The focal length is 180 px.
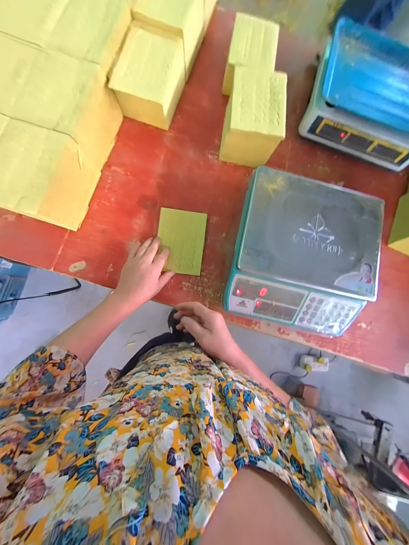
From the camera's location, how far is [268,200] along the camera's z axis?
381 millimetres

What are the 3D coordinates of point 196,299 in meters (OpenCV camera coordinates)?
(-0.020, 0.065, 0.447)

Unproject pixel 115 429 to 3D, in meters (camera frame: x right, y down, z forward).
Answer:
(-0.081, 0.142, 0.167)

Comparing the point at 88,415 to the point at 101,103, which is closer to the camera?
the point at 88,415

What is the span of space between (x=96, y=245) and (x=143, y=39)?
45.7 centimetres

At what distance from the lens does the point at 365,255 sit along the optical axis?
0.385 meters

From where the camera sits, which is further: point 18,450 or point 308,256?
point 308,256

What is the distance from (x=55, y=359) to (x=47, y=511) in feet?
0.653

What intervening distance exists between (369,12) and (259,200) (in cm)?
165.2

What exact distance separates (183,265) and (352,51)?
0.663 metres

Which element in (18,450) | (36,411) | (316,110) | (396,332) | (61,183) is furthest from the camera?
(396,332)

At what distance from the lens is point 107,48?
386 millimetres

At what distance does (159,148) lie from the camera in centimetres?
48.1

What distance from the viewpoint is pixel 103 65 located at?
37.8 centimetres

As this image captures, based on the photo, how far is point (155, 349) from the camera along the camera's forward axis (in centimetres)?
44.2

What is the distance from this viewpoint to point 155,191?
18.45 inches

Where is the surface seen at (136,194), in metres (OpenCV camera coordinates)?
(-0.172, -0.196, 0.463)

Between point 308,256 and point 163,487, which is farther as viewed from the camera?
point 308,256

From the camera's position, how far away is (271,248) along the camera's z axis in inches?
14.70

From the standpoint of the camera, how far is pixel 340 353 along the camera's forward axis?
466 millimetres

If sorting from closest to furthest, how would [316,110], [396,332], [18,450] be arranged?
[18,450], [316,110], [396,332]

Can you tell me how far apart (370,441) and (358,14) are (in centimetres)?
253.7

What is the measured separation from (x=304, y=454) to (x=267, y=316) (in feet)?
0.857
